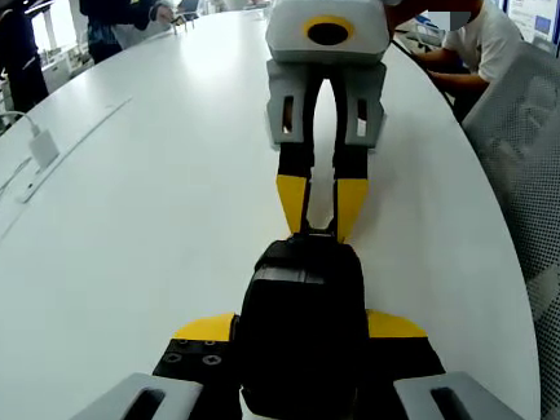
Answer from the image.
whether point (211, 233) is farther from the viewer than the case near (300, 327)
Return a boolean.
True
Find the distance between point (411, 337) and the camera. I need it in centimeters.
8.3
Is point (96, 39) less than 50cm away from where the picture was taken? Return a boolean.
False
